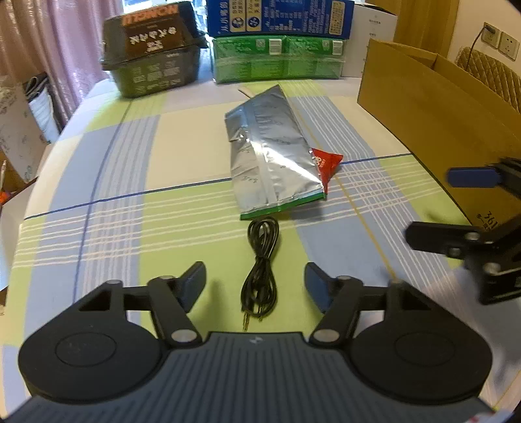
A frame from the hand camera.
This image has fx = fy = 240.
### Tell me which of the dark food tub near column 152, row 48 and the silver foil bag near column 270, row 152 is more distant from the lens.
the dark food tub

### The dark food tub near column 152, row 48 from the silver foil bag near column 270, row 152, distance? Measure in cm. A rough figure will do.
30cm

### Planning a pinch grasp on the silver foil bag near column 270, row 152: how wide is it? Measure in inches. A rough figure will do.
3in

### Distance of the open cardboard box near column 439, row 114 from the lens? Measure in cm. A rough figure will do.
23cm

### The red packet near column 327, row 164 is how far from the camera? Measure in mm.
254mm

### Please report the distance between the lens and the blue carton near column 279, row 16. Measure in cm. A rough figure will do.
33cm

